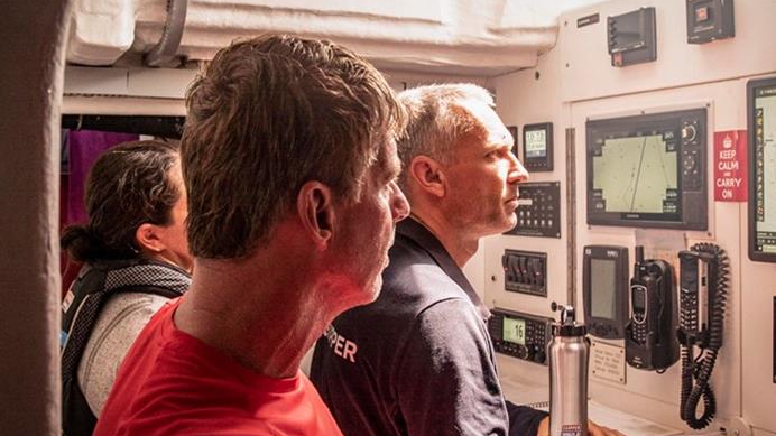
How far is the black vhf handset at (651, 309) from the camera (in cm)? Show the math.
Edge pixels: (641, 245), (641, 370)
Actual size ≈ 38.3 cm
Apparent size = 370 - 245 = 125 px
Focal length ≈ 840 px
Distance = focal length · actual size / apparent size = 840 · 38.3 / 125 = 257.4 cm
